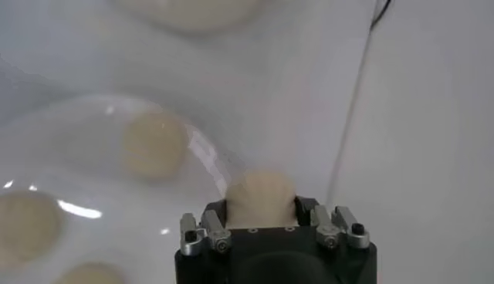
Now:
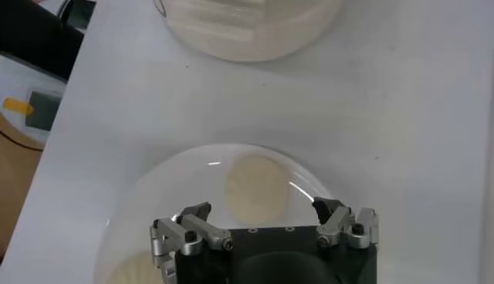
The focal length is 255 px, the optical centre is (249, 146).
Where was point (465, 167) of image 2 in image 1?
[326, 155]
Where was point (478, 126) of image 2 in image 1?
[340, 126]
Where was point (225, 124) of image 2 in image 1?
[129, 82]
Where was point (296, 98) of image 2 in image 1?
[205, 72]
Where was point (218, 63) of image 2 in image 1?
[131, 19]
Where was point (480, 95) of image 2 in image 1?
[345, 102]
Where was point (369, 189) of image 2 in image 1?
[254, 162]
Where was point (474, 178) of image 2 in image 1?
[330, 164]
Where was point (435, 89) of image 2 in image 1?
[317, 90]
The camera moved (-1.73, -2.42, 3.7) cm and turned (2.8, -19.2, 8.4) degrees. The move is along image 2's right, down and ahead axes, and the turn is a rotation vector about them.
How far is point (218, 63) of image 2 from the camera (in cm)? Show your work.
Match in image 1: (131, 19)
Lens distortion: small
Without the rotation = (131, 19) rotated by (-2.8, 19.2, -8.4) degrees = (211, 56)
Shift in x = 211 - 218 = -7 px, too small to triangulate
Depth ≈ 36.5 cm
